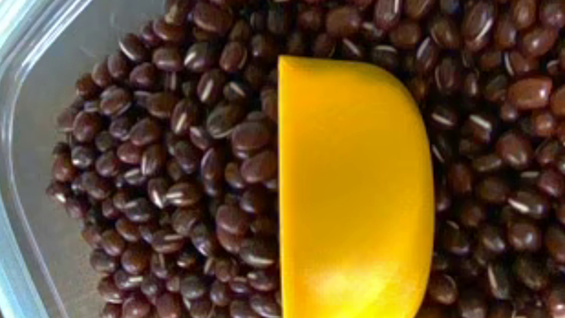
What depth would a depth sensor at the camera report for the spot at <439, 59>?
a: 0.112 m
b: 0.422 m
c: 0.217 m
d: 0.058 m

a: 0.112 m

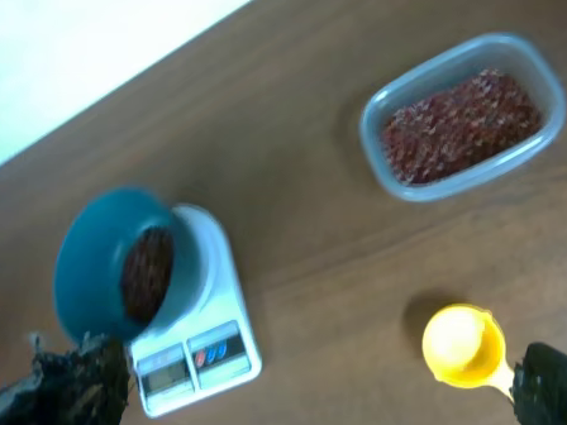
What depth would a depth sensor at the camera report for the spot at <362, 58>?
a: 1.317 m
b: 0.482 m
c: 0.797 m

b: 0.482 m

